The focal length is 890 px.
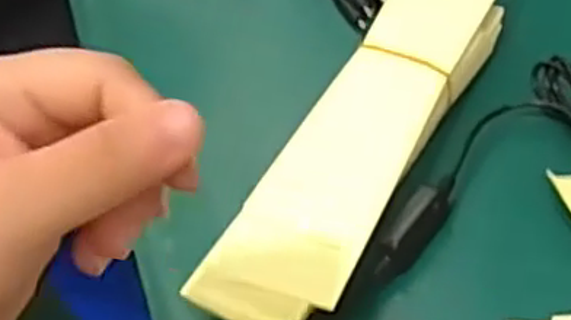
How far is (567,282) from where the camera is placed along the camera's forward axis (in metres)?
0.391

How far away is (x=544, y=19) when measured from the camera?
1.674 feet

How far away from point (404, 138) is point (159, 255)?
0.129m

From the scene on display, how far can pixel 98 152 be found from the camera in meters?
0.230

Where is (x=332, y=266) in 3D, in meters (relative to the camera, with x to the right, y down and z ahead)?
(0.021, 0.046, 0.387)

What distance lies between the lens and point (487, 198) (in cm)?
42.9

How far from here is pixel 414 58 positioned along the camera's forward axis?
456 millimetres

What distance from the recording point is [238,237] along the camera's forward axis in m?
0.406

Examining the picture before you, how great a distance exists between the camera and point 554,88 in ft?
1.512

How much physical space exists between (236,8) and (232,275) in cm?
22.2

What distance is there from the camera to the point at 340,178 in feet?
1.355

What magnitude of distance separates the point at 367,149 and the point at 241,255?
0.252 ft

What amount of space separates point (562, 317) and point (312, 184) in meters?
0.127

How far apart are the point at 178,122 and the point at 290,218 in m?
0.178

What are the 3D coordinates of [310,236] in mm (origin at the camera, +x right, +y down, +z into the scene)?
(12, 34, 399)

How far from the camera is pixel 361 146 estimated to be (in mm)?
420

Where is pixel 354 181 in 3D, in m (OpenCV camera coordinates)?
(0.032, 0.010, 0.411)
